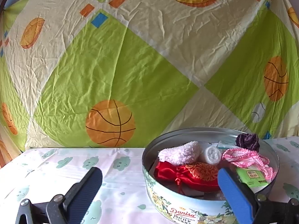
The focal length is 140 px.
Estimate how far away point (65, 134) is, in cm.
37.3
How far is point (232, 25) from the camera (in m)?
0.273
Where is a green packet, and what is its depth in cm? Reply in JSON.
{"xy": [251, 175], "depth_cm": 19.8}
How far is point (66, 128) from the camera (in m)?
0.361
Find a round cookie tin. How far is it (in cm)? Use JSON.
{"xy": [193, 216], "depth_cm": 14.5}
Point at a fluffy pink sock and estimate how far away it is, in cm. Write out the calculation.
Location: (180, 153)
Edges: (159, 161), (201, 149)
Size in the image = √((201 - 159)² + (161 - 149)²) = 44 px
Physical size ≈ 7.3 cm
Distance from the camera = focal length · physical size / size in the image = 140 · 7.3 / 44 = 23.2 cm
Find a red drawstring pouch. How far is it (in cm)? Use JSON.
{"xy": [186, 176], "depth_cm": 18.7}
